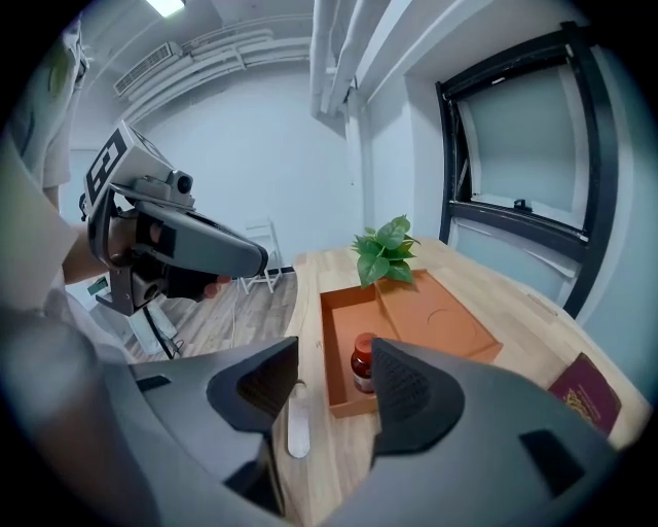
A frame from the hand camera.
[request] Does the spot at (342, 235) appear deeper in the image than the spot at (463, 311)? True or false?
[reply] True
[request] What distance separates the spot at (342, 235) from the spot at (258, 287), in centimeters? Number only.
[reply] 133
[request] Could you estimate how far the spot at (240, 280) is from the camera, in centimeters? Number only.
[reply] 218
[request] Quick one: the spot at (329, 279) or the spot at (338, 245), which is farther out from the camera?
[reply] spot at (338, 245)
